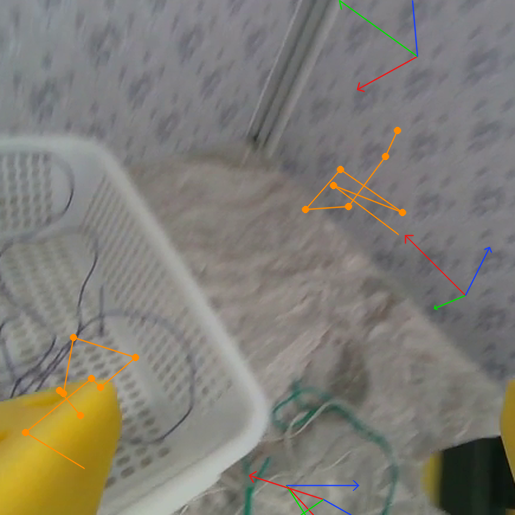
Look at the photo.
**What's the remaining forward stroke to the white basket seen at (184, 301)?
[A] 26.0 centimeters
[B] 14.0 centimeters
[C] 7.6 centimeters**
A

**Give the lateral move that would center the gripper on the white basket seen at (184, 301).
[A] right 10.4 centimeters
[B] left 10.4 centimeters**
B

